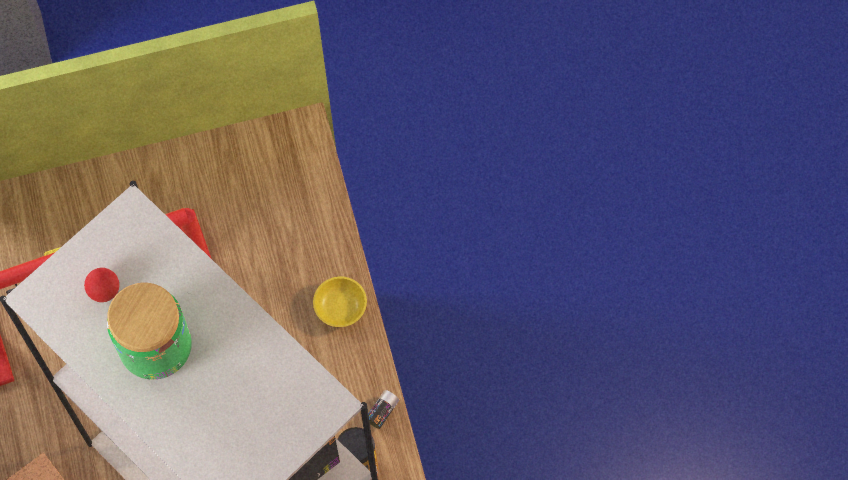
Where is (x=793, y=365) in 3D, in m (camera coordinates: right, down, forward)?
(0.696, 0.236, 3.889)

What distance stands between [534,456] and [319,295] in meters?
0.96

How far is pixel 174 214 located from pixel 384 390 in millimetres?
390

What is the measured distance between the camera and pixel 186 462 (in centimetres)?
230.0

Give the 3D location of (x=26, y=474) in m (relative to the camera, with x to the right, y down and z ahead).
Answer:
(-0.545, 0.322, 2.834)

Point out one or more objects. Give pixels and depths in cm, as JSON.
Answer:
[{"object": "battery", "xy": [382, 408], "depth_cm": 292.1}, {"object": "ball", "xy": [101, 284], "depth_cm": 233.9}]

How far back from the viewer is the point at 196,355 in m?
2.35

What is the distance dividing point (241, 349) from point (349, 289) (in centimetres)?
66.9

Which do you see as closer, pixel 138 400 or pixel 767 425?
pixel 138 400

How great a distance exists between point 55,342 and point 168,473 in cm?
32.0

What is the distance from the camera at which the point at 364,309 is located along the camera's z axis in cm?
298.2

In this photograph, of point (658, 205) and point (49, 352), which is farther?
point (658, 205)

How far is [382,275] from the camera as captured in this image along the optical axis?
3969mm

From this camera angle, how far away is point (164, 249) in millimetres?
2395

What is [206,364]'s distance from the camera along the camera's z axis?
7.686ft

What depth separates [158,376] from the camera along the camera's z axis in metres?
2.32

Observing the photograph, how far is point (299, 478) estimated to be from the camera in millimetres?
2536

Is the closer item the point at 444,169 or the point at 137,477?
the point at 137,477
